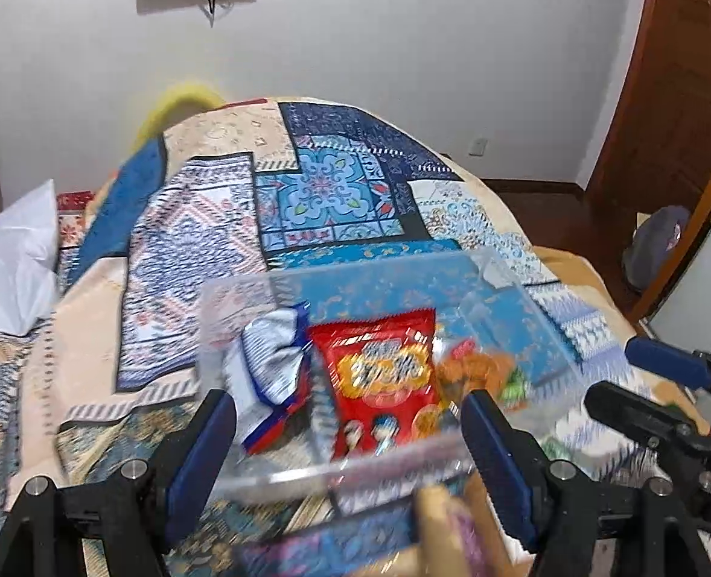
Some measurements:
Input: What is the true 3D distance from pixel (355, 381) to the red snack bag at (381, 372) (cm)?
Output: In the real scene, pixel (355, 381) and the red snack bag at (381, 372) are separated by 1.9 centimetres, point to point.
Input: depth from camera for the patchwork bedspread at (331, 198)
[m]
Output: Seen from the camera, the patchwork bedspread at (331, 198) lies at a depth of 0.497 metres.
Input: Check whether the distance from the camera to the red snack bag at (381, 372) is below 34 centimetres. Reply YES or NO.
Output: YES
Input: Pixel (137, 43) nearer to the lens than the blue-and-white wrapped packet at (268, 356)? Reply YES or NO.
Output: NO
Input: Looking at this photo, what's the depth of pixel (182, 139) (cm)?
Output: In this image, the depth of pixel (182, 139) is roughly 49.9 centimetres.
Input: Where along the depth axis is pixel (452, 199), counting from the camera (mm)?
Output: In camera coordinates, pixel (452, 199) has a depth of 541 millimetres.
